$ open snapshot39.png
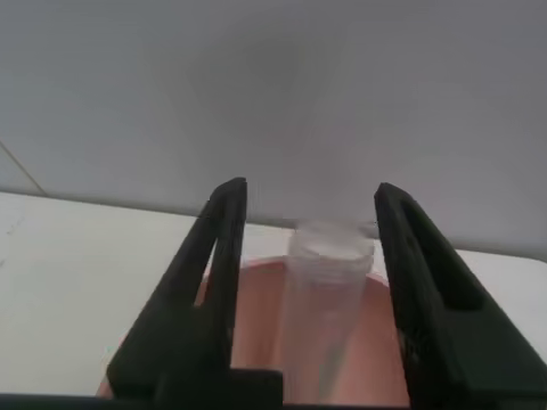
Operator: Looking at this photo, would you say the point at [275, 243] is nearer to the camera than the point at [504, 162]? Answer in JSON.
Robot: {"estimate": false}
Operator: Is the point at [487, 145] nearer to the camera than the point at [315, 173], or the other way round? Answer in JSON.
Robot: {"estimate": "point at [487, 145]"}
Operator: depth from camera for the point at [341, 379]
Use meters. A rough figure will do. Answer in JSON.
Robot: {"estimate_m": 0.19}
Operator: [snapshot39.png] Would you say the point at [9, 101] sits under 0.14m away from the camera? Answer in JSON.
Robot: {"estimate": false}
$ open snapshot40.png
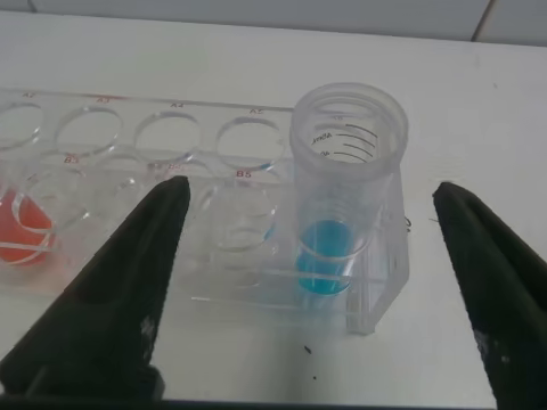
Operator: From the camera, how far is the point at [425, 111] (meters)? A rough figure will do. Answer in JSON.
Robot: {"estimate_m": 0.27}
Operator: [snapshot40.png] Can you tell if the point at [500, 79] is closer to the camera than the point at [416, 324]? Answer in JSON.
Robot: {"estimate": false}
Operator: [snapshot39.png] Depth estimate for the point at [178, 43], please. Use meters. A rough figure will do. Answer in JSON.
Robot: {"estimate_m": 0.17}
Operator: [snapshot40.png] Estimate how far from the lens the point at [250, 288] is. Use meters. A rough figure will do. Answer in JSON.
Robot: {"estimate_m": 0.20}
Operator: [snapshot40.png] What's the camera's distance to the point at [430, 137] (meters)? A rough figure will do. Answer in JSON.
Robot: {"estimate_m": 0.26}
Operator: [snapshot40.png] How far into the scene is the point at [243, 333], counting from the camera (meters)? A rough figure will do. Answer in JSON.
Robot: {"estimate_m": 0.19}
